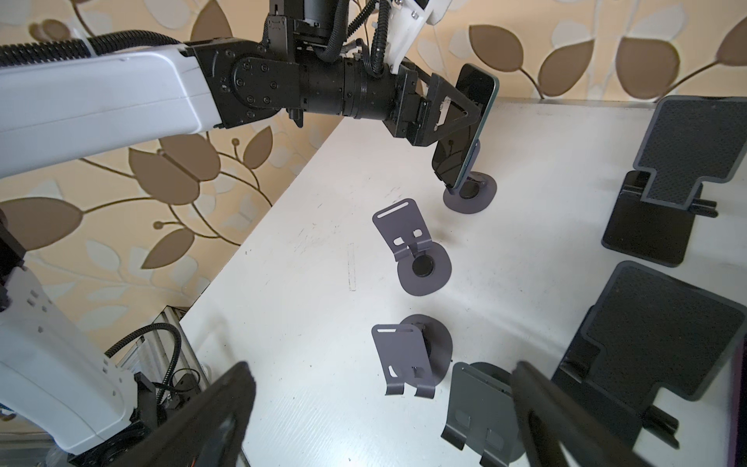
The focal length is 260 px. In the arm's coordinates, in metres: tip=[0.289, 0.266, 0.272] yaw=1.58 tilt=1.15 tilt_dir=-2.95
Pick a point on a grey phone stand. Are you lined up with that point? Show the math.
Grey phone stand: at (413, 344)
Where the gripper would land if lowered straight down: (461, 412)
Error right in the image ≈ -0.037 m
Error up in the image ≈ 0.057 m
Image right, in the arm's axes = (cos(yaw), sin(yaw)) = (cos(1.58), sin(1.58)) = (-0.009, 1.000)
Image up, in the arm's axes = (-sin(yaw), cos(yaw)) = (-1.000, -0.009)
Move = error right × image right + error up × image up = -0.037 × (-0.009, 1.000) + 0.057 × (-1.000, -0.009) = (-0.057, -0.038) m
Goal = tip + move = (0.289, 0.266) + (-0.057, -0.038) = (0.232, 0.228) m
Distance to move = √((-0.057)² + (-0.038)²) = 0.069 m
Lined up (within 0.02 m)? 0.069 ≥ 0.02, so no
